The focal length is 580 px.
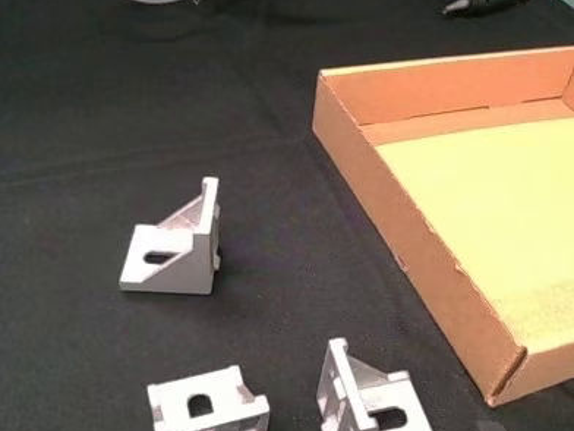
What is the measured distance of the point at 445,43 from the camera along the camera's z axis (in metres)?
0.463

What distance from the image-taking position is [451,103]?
1.247ft

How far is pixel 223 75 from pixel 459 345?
24.0cm

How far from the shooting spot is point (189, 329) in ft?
0.807

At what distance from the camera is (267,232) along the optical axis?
0.955 ft

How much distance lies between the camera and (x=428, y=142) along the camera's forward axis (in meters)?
0.359

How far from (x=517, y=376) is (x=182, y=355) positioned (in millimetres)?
133

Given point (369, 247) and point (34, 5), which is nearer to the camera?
point (369, 247)

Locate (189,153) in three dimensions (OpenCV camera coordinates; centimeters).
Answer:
(-5.5, -3.5, 33.0)

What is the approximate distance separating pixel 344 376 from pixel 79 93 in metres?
0.258

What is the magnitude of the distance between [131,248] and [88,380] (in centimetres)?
6.5

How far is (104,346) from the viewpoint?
0.776 feet

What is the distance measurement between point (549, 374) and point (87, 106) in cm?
28.9

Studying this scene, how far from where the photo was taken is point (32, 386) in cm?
22.1

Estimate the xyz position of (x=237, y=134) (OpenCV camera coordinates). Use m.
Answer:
(-0.029, -0.048, 0.347)

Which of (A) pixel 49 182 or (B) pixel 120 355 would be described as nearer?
(B) pixel 120 355

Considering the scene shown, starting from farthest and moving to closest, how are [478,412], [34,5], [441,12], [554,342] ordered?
1. [441,12]
2. [34,5]
3. [478,412]
4. [554,342]

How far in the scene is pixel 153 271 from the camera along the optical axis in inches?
9.86

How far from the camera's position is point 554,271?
290 millimetres

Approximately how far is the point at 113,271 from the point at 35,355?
5.0 centimetres

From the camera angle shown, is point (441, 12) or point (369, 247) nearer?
point (369, 247)

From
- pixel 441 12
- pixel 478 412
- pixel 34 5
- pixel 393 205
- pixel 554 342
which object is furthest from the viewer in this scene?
pixel 441 12

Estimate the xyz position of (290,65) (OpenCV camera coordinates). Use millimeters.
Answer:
(3, -105, 411)
